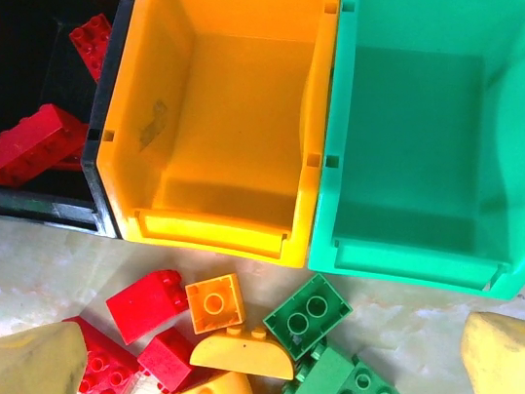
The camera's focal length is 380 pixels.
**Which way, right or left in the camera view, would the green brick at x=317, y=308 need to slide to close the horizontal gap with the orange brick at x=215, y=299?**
left

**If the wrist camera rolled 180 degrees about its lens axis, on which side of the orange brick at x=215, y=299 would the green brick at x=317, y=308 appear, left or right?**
left

